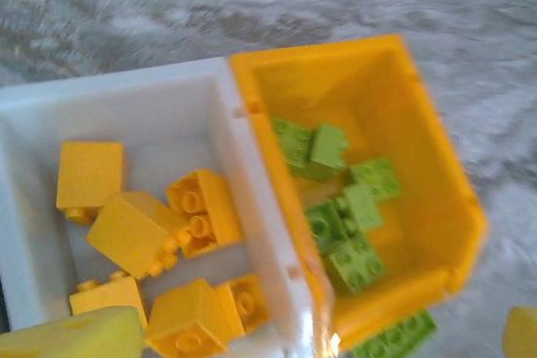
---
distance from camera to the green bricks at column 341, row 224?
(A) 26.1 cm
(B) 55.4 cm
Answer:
(A) 26.1 cm
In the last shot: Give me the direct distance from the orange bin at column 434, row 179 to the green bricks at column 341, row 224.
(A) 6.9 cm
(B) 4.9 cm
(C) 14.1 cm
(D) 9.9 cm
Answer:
(A) 6.9 cm
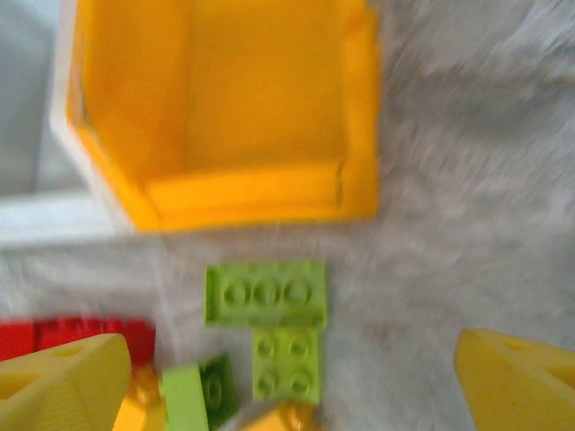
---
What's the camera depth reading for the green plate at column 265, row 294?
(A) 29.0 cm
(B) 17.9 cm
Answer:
(B) 17.9 cm
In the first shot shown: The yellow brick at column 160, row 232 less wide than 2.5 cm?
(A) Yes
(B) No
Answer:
(B) No
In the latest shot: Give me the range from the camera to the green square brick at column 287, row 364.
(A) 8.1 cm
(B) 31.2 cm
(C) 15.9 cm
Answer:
(C) 15.9 cm
